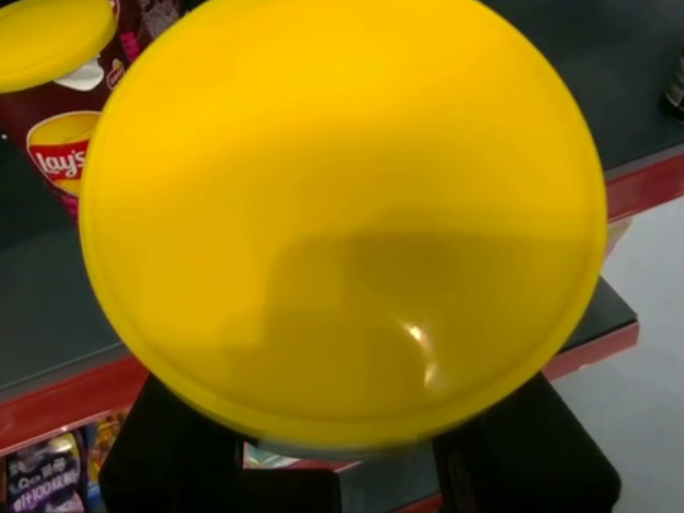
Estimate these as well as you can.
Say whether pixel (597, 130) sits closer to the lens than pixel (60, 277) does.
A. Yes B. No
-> B
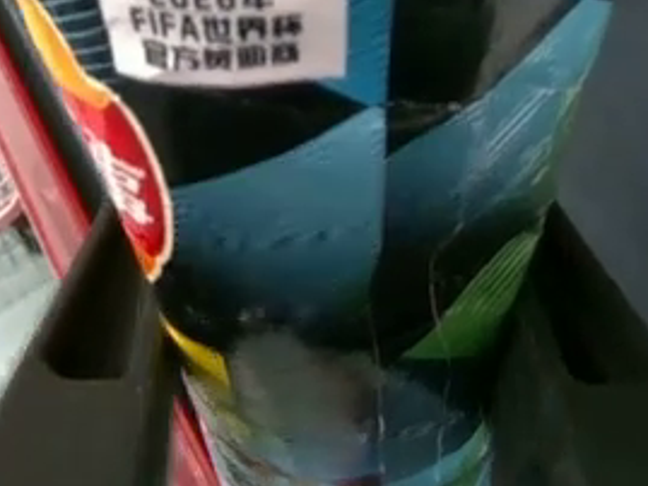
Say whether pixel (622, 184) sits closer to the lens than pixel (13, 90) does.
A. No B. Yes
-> B
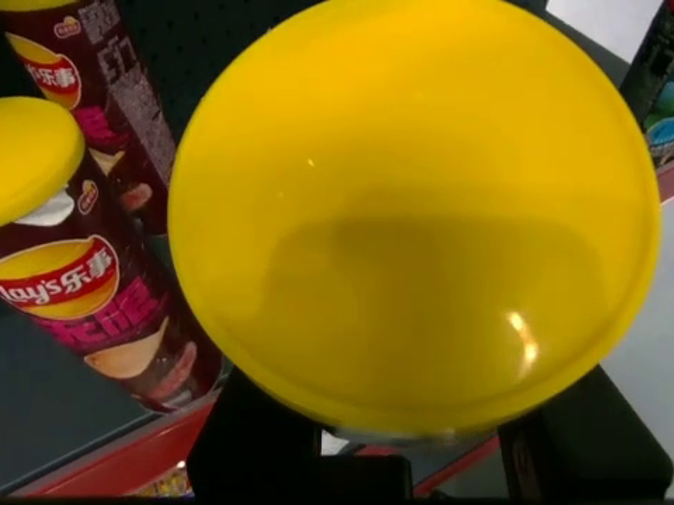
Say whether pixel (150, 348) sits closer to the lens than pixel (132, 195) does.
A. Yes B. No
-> A
